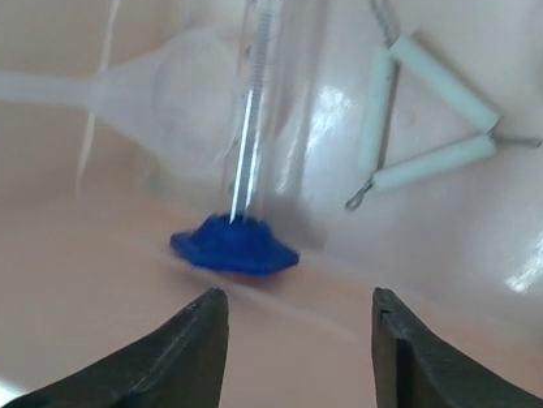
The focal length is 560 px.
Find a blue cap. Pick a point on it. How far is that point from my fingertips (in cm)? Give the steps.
Where the fingertips would meet: at (299, 301), depth ≈ 14.9 cm
Blue cap: at (232, 247), depth ≈ 24.7 cm
Forward = object depth − fingertip depth = 24.7 − 14.9 = 9.8 cm
Right of the fingertips ≈ -3.3 cm
Down from the fingertips ≈ -1.1 cm
Distance = √(forward² + right² + down²) = √(9.8² + (-3.3)² + (-1.1)²) = 10.4 cm
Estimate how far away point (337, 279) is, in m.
0.272
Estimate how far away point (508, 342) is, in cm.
26.3
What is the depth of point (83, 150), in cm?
24.6
